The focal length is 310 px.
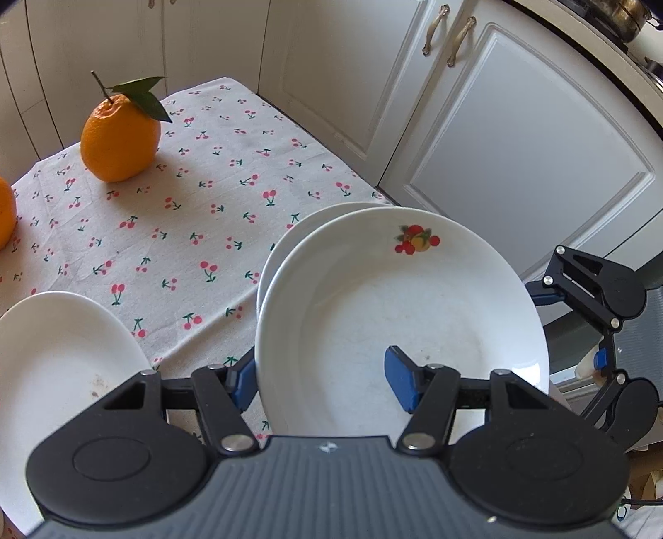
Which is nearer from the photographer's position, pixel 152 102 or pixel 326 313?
pixel 326 313

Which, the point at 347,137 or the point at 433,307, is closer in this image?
the point at 433,307

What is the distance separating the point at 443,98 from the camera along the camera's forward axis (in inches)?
23.63

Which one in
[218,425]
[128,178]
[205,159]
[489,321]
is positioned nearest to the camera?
[218,425]

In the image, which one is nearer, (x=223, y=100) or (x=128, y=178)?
(x=128, y=178)

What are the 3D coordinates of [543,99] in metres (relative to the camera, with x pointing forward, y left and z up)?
(0.429, -0.434, 0.361)

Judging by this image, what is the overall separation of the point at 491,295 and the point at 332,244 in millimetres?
112

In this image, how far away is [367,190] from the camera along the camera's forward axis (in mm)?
298

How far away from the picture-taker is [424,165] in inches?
30.24

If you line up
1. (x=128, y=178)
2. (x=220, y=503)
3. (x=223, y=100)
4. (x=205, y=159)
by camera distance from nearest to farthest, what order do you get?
(x=220, y=503) < (x=128, y=178) < (x=205, y=159) < (x=223, y=100)

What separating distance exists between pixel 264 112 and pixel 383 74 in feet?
1.69

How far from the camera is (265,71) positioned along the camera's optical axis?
0.95 meters

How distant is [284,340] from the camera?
0.14 m

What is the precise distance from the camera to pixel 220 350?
19.5cm

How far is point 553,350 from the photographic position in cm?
68.2

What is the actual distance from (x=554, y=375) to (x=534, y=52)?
2.247ft

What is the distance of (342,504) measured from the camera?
1.70 inches

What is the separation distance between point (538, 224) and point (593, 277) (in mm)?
564

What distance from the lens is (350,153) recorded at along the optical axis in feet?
3.04

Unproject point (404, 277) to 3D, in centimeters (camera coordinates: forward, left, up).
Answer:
(18.5, -4.7, 0.1)

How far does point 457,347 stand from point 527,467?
13.9 cm

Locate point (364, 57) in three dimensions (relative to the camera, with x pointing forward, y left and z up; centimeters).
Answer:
(66.1, -9.6, 58.8)

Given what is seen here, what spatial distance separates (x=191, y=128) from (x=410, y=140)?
0.62 metres
